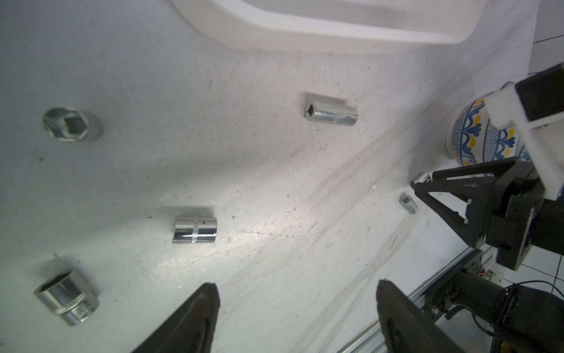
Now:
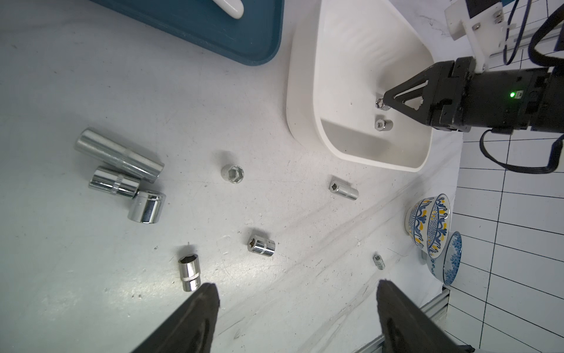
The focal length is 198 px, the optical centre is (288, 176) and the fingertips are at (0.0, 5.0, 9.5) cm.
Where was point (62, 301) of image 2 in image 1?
out of view
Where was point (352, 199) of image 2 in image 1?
[348, 124]
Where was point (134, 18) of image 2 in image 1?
out of view
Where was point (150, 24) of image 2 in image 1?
out of view
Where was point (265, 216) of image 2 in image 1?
[194, 183]
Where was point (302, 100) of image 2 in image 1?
out of view
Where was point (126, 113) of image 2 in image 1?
out of view
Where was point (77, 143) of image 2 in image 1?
out of view
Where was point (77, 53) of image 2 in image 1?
out of view
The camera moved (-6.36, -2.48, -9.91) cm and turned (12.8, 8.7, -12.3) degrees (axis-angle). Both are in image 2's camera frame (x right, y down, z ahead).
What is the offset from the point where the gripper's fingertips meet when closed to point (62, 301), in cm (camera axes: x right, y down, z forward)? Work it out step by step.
In image 1: out of view, so can't triangulate
Depth by eye: about 13.5 cm
Right of the camera: about -15.5 cm
Down from the camera: about 8.0 cm
From the fingertips = (right, down, depth) - fingertips = (-15.5, 8.0, 13.5) - (0.0, 5.0, 9.5) = (-15.5, 3.0, 4.0) cm
Would the fingertips close on that exact spot? no
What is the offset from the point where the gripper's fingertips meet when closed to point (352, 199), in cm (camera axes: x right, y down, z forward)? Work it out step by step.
In image 1: (348, 124)
Lens distortion: small
With the camera's turn undone = (348, 124) rotated by (-12.8, -8.7, 12.3) degrees = (320, 180)
Shift in x = 320 - 352 = -32 px
Pixels from centre = 320 - 288 = 32 px
Depth = (focal length * move right - pixels from centre * move ahead) / shift = (198 * (-6.36) - 32 * (-9.91)) / (-32) = (-1259.28 - (-317.12)) / (-32) = -942.16 / (-32) = 29.4 cm
Right of the camera: about 9.4 cm
Down from the camera: about 3.2 cm
From the fingertips = (right, down, depth) - fingertips = (9.4, 3.2, 29.4) - (0.0, 5.0, 9.5) = (9.4, -1.8, 19.9) cm
Would the fingertips close on that exact spot? no
